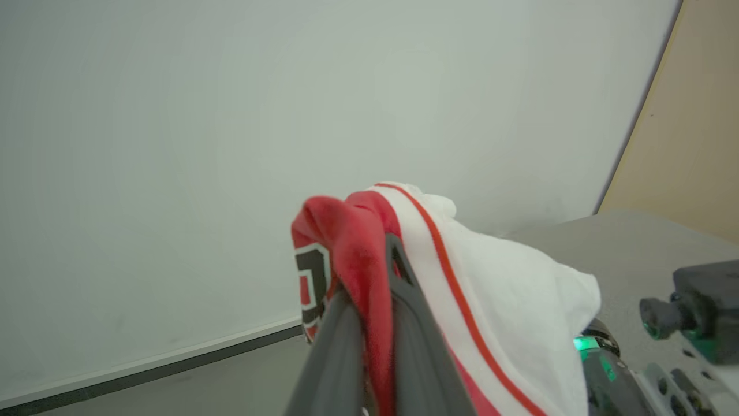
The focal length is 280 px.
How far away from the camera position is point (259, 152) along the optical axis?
0.560 m

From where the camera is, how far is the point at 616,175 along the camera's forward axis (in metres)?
1.286

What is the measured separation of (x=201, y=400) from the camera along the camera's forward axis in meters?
0.618

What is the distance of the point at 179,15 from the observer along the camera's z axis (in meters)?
0.416

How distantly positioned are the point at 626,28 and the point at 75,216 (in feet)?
5.750

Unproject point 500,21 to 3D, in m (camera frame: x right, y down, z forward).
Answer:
(0.347, -0.534, 0.724)

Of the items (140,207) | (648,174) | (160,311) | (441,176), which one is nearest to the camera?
(140,207)

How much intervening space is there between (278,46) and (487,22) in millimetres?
548

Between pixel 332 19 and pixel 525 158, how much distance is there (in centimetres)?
82.9

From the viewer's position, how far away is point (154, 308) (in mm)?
570

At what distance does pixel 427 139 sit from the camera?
0.763 meters

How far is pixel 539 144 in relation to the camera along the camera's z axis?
3.390 ft

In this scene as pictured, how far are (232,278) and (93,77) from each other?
43.5cm

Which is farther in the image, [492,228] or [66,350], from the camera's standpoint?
[492,228]

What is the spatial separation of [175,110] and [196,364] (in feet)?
1.905

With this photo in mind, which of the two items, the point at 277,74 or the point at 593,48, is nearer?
the point at 277,74

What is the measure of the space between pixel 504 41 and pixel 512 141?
0.317m

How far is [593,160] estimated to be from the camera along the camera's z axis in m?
1.311

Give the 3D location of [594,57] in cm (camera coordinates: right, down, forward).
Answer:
(82.8, -60.6, 98.9)

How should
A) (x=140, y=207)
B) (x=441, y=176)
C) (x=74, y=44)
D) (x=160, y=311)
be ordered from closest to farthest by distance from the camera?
(x=74, y=44) < (x=140, y=207) < (x=160, y=311) < (x=441, y=176)

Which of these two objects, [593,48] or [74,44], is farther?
[593,48]

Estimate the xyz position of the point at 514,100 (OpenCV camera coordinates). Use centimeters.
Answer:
(45.4, -38.1, 87.2)

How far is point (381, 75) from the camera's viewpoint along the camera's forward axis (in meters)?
0.626
